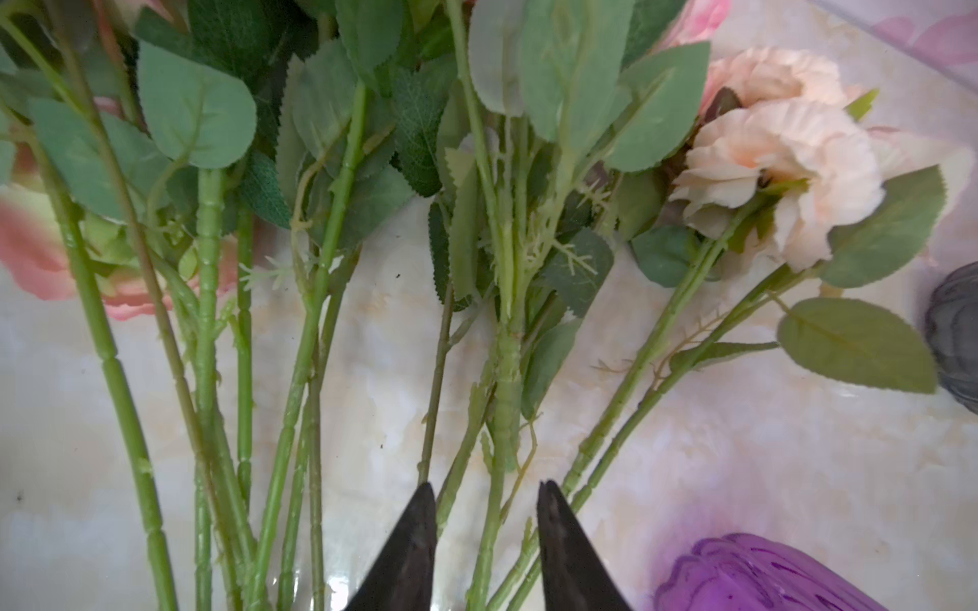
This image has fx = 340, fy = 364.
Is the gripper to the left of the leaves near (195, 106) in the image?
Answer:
Nope
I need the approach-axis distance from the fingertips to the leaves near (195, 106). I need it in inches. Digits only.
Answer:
3
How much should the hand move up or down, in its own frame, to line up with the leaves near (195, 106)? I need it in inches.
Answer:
up 4
